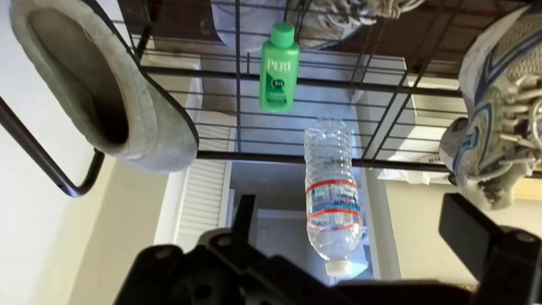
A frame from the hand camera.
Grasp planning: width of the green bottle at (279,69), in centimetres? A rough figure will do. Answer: About 4 centimetres.
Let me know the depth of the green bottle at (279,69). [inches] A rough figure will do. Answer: About 14 inches.
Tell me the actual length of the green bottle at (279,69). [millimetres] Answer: About 100 millimetres.
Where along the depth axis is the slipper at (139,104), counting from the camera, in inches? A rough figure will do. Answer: About 14 inches.
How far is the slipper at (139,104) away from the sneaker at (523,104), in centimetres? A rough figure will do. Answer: About 38 centimetres.
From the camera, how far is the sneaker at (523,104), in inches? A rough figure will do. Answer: About 13 inches.
